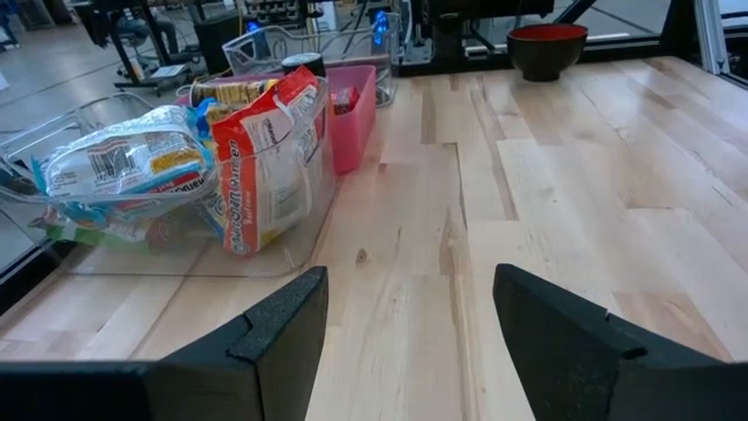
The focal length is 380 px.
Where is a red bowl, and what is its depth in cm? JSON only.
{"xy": [544, 46], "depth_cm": 54.2}
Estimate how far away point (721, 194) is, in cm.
31.6
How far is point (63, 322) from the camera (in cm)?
27.9
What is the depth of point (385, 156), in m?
0.438
